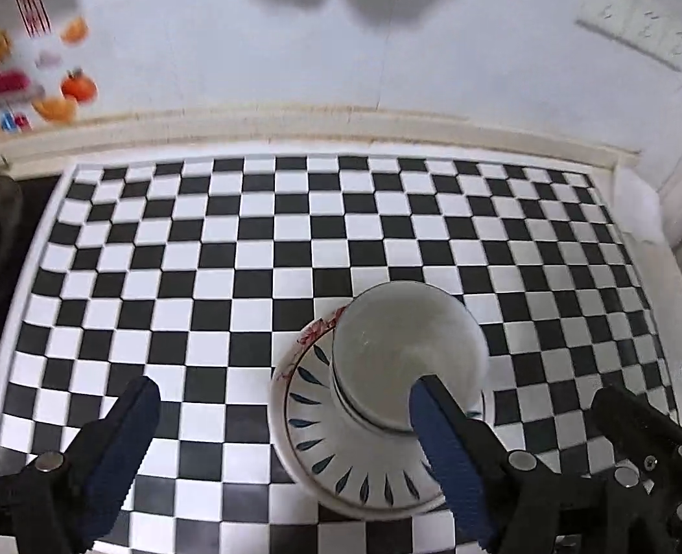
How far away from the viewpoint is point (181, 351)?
0.36 m

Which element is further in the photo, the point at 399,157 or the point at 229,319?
the point at 399,157

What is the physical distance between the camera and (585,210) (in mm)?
540

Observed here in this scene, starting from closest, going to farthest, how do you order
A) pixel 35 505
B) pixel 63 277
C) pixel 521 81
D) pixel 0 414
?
pixel 35 505 < pixel 0 414 < pixel 63 277 < pixel 521 81

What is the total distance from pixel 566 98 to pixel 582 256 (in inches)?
10.03

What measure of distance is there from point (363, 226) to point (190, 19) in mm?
348

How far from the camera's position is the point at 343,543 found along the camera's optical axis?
284mm

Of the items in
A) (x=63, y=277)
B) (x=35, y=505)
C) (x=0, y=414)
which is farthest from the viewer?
(x=63, y=277)

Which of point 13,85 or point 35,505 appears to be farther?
point 13,85

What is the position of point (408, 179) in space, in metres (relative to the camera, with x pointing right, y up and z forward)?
(0.094, 0.131, 0.522)

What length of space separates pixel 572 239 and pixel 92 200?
2.195 ft

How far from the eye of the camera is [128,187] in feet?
1.54

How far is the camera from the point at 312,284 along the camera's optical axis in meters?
0.42

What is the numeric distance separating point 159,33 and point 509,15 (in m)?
0.47

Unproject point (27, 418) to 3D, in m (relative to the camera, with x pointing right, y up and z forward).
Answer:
(-0.313, -0.150, 0.294)

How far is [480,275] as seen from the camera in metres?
0.45

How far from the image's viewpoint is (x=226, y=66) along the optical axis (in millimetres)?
473

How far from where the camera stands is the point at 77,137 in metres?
0.51

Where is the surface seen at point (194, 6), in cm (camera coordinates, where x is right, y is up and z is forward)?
(-17.1, 34.2, 39.1)

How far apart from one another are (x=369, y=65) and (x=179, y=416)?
0.48 m

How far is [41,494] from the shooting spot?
57 millimetres

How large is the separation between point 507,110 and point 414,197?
0.23 m

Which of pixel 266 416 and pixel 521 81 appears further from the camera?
pixel 521 81
